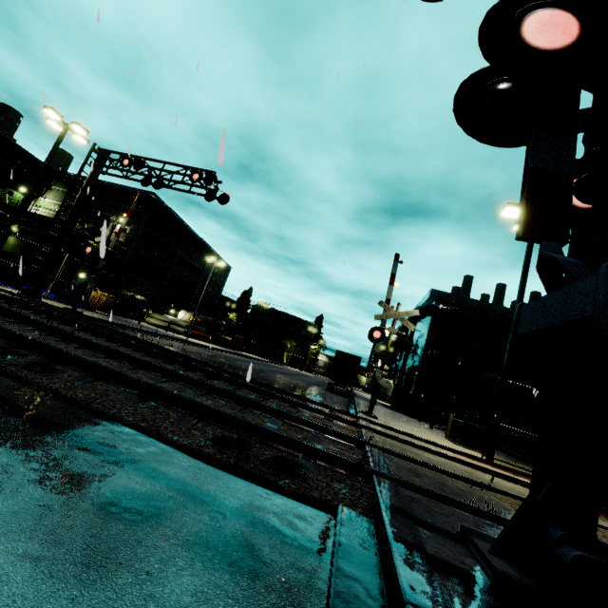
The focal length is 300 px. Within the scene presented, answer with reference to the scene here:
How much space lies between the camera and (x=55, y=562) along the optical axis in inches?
64.0

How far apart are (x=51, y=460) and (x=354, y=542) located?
270 cm

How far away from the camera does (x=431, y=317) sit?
2570cm

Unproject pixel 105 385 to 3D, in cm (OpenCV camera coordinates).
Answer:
(-319, 131, 490)

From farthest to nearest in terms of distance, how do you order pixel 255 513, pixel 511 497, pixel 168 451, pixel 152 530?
pixel 511 497 → pixel 168 451 → pixel 255 513 → pixel 152 530

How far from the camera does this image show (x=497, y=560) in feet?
8.49

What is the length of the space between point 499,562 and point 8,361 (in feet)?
21.9

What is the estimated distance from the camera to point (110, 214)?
121 feet

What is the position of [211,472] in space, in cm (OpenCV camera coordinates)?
(-101, 184, 331)

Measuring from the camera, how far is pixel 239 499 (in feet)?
9.66

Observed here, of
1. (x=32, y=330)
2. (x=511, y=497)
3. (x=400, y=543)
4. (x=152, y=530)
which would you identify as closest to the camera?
(x=152, y=530)

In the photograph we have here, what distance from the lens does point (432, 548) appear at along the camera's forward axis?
2635mm

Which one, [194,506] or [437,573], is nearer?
[437,573]

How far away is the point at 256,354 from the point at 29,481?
72781 millimetres

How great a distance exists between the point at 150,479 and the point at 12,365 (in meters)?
3.58

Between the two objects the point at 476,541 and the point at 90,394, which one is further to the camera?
the point at 90,394

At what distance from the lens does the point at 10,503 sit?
1938 millimetres

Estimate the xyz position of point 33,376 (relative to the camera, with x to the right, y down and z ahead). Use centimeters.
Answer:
(-393, 106, 442)

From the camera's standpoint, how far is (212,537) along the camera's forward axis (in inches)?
88.7

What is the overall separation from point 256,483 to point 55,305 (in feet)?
61.5

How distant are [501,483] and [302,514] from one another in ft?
21.7

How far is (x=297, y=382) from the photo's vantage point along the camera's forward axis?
2500 cm

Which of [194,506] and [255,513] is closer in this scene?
[194,506]
